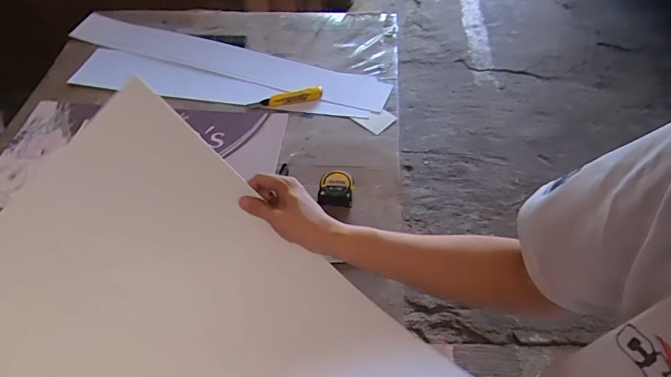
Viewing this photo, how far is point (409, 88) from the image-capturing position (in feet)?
7.210

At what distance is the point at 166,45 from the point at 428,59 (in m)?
1.535

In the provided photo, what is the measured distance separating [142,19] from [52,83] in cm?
34.1

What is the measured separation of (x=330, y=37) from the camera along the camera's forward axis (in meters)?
1.211

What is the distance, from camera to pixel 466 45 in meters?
2.412

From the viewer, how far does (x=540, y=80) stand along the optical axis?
7.370ft

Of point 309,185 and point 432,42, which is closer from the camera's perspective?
point 309,185

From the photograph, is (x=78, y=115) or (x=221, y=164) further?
(x=78, y=115)

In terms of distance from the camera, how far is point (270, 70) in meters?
1.115

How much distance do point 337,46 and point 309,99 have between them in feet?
0.740

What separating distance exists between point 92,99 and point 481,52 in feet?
6.455

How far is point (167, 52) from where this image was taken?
1163 millimetres

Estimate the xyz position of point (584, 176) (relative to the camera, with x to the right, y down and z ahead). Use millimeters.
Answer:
(224, -11, 392)

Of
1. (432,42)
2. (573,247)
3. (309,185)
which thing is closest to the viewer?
(573,247)

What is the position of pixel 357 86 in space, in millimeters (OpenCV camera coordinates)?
(52, -248, 1062)

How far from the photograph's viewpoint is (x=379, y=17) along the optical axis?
4.100ft

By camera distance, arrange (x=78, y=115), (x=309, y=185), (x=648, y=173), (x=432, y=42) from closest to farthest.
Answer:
(x=648, y=173) < (x=309, y=185) < (x=78, y=115) < (x=432, y=42)

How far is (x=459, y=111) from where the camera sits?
6.941 feet

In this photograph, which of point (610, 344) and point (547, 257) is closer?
point (610, 344)

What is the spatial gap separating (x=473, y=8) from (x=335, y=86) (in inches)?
77.57

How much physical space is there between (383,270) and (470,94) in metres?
1.843

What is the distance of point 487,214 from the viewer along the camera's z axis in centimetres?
172.7

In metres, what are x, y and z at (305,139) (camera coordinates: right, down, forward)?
(-0.065, -0.108, 0.965)
